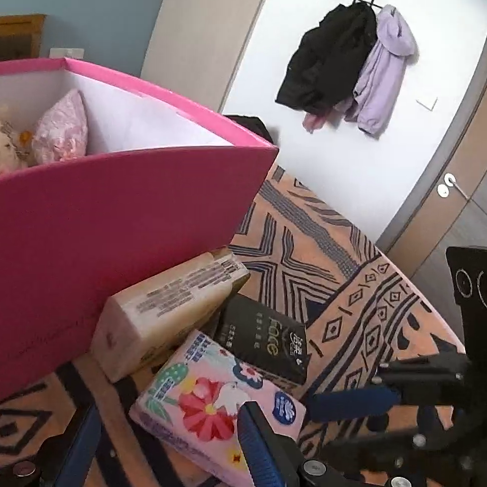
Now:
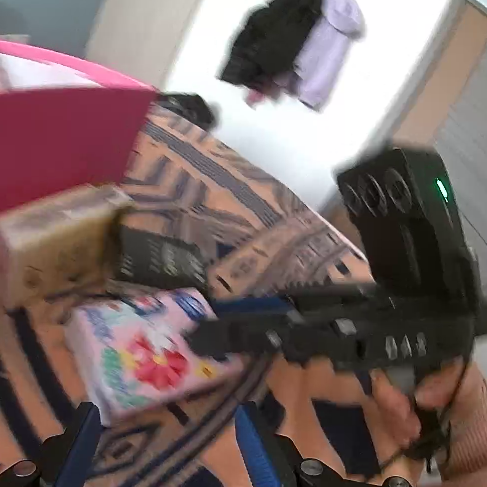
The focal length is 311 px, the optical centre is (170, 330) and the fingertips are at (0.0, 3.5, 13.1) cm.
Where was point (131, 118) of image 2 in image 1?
[252, 180]
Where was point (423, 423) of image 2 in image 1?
out of view
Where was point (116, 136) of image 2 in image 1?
[234, 199]
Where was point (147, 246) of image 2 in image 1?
[255, 321]
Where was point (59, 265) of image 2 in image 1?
[174, 341]
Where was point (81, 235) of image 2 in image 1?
[203, 314]
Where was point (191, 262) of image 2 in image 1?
[293, 342]
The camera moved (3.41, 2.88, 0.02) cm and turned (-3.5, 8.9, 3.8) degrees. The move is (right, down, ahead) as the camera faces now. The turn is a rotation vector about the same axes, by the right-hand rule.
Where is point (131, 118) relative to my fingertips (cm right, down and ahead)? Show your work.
In image 1: (252, 180)
Lens distortion: too large to triangulate
Depth: about 13.6 cm
Right of the camera: about -2.1 cm
Down from the camera: about -11.3 cm
From the fingertips = (right, down, depth) - fingertips = (-2.1, -11.3, 13.6) - (0.0, 3.5, 13.1) = (-2.1, -14.8, 0.5) cm
Would closing now pinch that exact spot? no
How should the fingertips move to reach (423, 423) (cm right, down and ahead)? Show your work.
In image 1: out of view, so can't triangulate
Depth: about 14.2 cm
Right of the camera: about 16.2 cm
Down from the camera: about 5.9 cm
From the fingertips = (right, down, depth) - fingertips = (16.2, 5.9, 14.2) - (0.0, 3.5, 13.1) = (16.2, 2.4, 1.1) cm
Would closing now pinch that exact spot? no
